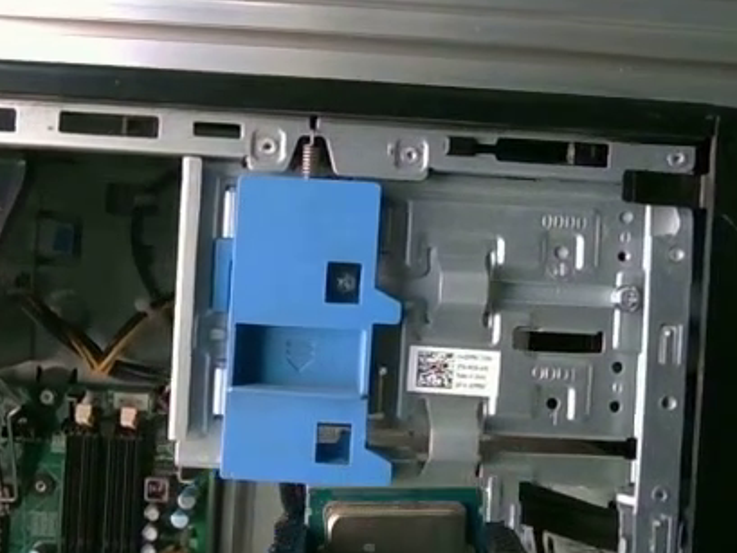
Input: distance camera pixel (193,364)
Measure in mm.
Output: 196
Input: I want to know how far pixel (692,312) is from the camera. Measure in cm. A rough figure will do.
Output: 20
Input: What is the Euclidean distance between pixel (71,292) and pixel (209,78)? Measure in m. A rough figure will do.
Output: 0.20
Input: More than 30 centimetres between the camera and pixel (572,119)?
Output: no
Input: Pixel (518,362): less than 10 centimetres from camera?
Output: no
